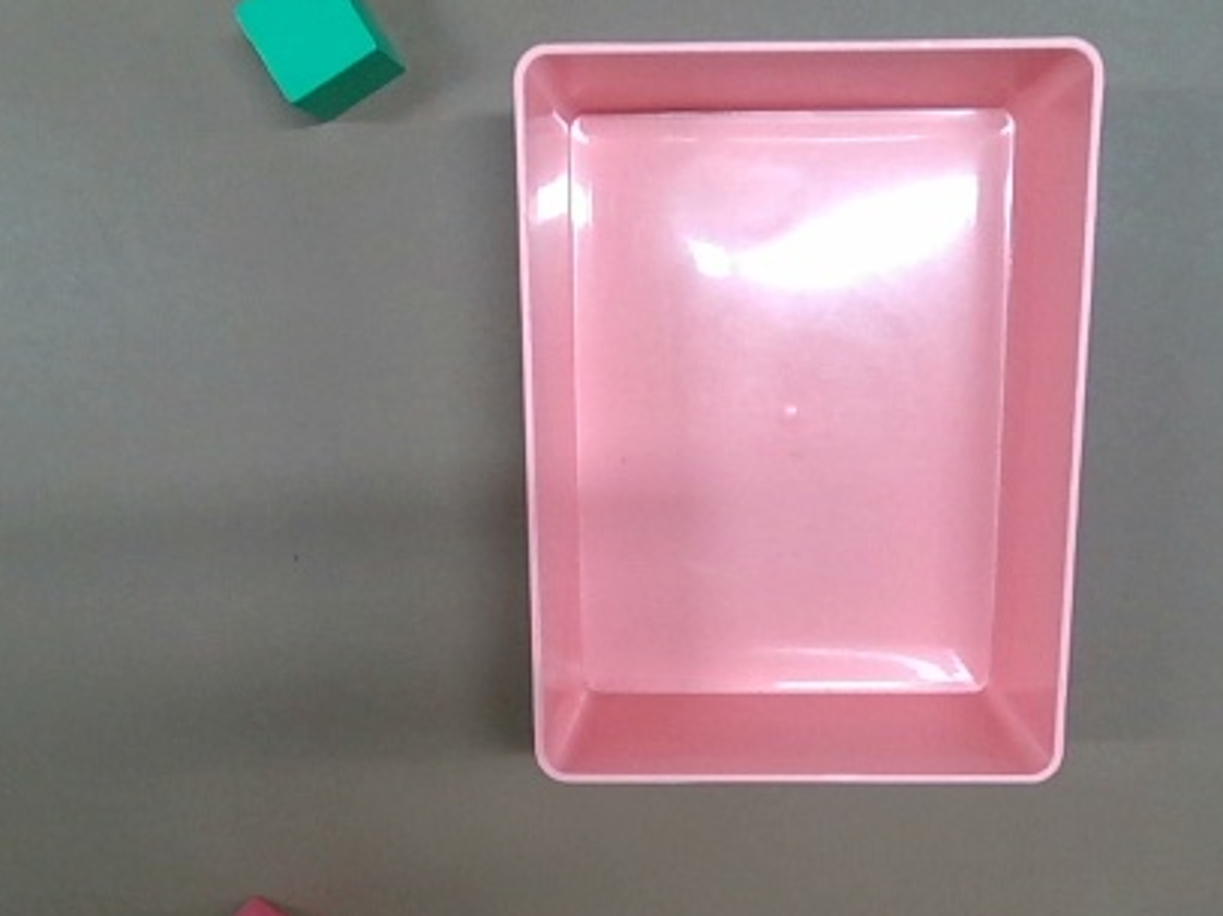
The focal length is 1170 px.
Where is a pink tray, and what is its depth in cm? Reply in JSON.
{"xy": [806, 259], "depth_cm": 58.2}
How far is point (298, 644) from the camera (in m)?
0.634
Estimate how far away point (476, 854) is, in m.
0.657
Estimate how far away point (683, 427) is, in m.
0.602
